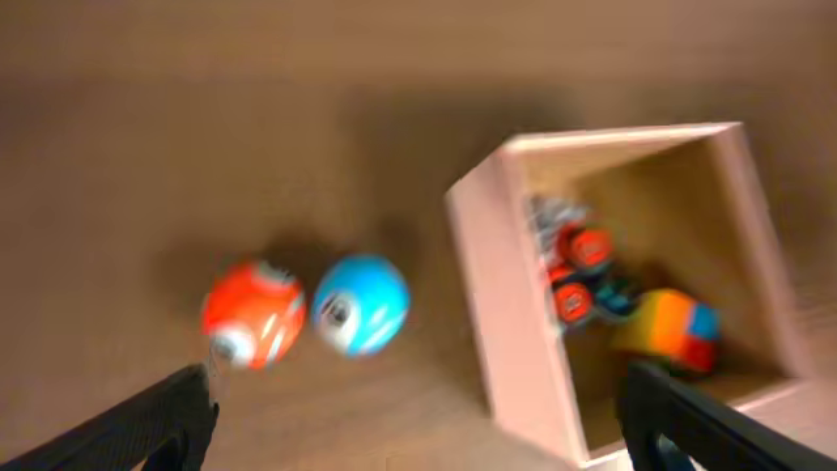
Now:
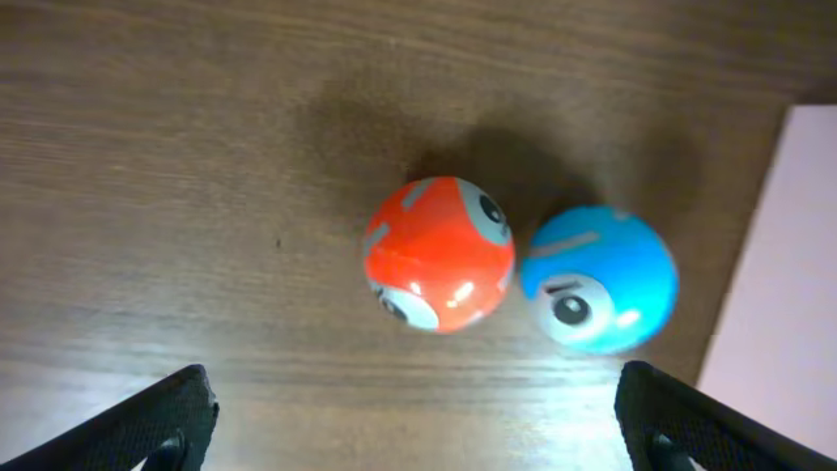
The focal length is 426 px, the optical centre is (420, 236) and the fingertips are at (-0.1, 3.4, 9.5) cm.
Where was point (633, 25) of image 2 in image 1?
[346, 171]
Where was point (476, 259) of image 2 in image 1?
[269, 298]
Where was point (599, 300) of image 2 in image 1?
[349, 302]
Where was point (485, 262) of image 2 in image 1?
[277, 300]
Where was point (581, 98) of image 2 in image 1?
[331, 212]
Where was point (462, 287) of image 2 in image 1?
[266, 322]
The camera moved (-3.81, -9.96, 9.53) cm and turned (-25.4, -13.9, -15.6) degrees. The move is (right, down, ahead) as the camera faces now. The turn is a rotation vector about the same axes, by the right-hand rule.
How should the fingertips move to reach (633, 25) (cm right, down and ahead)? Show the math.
Match in image 1: (346, 171)
Lens distortion: small
Corrected for the turn = (346, 171) rotated by (25.4, 13.9, 15.6) degrees = (500, -56)
Parallax in x = 500 − 633 = -133 px
Pixels from centre = 500 − 420 = 80 px
Depth = (focal length × move right − pixels from centre × move ahead) / parallax = (426 × (-3.81) − 80 × 9.53) / (-133) = (-1623.06 − 762.4) / (-133) = -2385.46 / (-133) = 17.9 cm
Right of the camera ≈ 9.1 cm
Down from the camera ≈ -9.0 cm
From the fingertips = (right, down, depth) − fingertips = (9.1, -9.0, 17.9) − (-0.1, 3.4, 9.5) = (9.2, -12.4, 8.4) cm
Between the fingers? no
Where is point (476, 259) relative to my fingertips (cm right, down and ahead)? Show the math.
Match in image 1: (269, 298)
Lens distortion: small
Corrected for the turn = (269, 298) rotated by (25.4, 13.9, 15.6) degrees = (389, 78)
Parallax in y = 78 − 259 = -181 px
Pixels from centre = 78 − 236 = -158 px
Depth = (focal length × move down − pixels from centre × move ahead) / parallax = (426 × (-9.96) − (-158) × 9.53) / (-181) = (-4242.96 − (-1505.74)) / (-181) = -2737.22 / (-181) = 15.1 cm
Right of the camera = (x − centre x) × depth / focal length = (476 − 420) × 15.1 / 426 = 2.0 cm
Down from the camera = (y − centre y) × depth / focal length = (259 − 236) × 15.1 / 426 = 0.8 cm
From the fingertips = (right, down, depth) − fingertips = (2.0, 0.8, 15.1) − (-0.1, 3.4, 9.5) = (2.1, -2.6, 5.6) cm
Between the fingers? no
